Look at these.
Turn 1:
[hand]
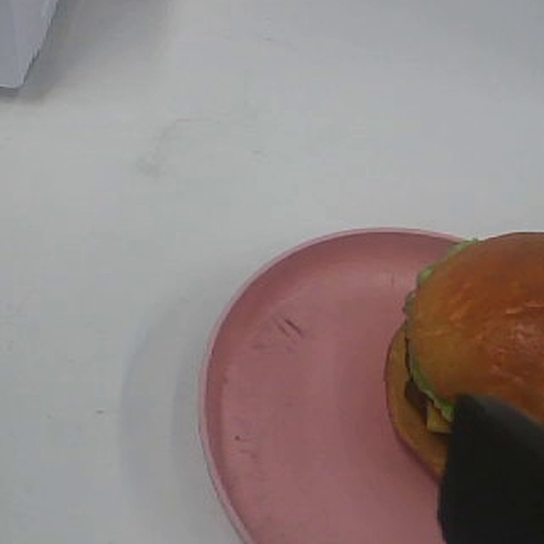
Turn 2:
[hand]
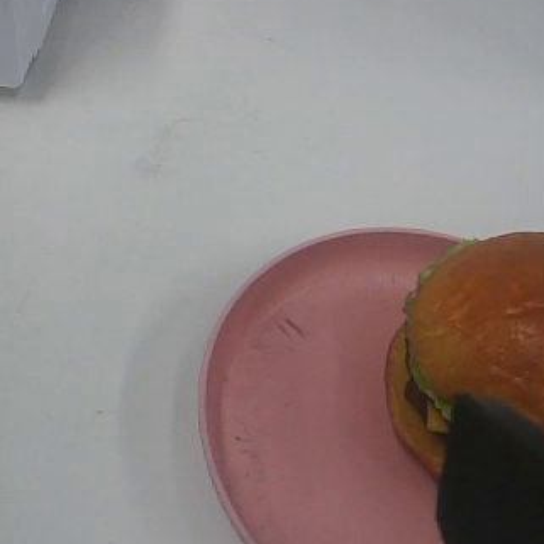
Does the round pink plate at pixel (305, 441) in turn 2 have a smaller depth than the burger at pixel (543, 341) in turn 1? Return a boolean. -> false
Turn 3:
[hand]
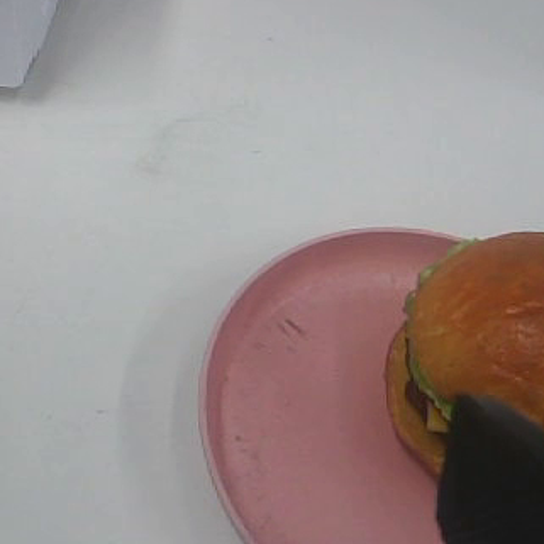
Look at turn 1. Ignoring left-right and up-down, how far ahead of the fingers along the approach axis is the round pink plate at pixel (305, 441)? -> about 9.0 inches
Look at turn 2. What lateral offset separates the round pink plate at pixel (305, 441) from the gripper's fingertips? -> 2.0 inches right
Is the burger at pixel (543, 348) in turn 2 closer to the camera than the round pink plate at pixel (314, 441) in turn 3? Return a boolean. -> true
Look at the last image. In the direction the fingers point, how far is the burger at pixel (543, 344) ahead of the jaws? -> about 7.2 inches
